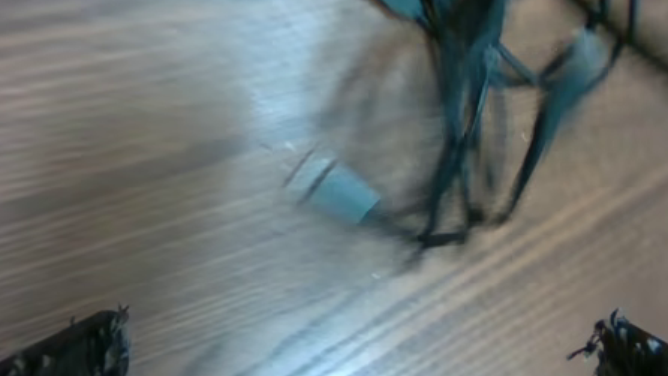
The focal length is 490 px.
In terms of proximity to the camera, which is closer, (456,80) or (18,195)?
(18,195)

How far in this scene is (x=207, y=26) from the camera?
219mm

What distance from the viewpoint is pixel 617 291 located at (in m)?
0.293

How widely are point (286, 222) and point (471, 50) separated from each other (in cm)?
13.0

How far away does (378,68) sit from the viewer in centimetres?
23.9

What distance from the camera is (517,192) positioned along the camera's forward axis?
0.267m

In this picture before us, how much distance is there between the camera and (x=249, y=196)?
9.22 inches

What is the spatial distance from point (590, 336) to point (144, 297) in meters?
0.257

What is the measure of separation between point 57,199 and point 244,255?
8.3 cm

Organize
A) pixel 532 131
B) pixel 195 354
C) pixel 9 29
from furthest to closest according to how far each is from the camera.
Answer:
pixel 532 131 → pixel 195 354 → pixel 9 29

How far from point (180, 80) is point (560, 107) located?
0.202 m

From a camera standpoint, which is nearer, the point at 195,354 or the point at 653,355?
the point at 653,355

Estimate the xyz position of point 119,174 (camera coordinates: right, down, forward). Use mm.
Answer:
(-94, -6, 220)

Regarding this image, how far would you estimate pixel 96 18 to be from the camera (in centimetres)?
20.9

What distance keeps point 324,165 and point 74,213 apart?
11.2 centimetres

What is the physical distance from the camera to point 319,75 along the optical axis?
0.766 ft

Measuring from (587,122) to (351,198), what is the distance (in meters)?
0.148

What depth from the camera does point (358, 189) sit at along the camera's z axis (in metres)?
0.246

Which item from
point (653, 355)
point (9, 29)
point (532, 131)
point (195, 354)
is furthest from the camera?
point (532, 131)

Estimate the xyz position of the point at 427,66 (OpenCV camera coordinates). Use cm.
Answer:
(4.8, -6.2, 24.5)

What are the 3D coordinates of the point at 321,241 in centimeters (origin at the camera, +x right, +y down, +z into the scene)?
(-0.6, 2.7, 24.5)

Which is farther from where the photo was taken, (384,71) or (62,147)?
(384,71)

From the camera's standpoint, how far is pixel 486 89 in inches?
10.00
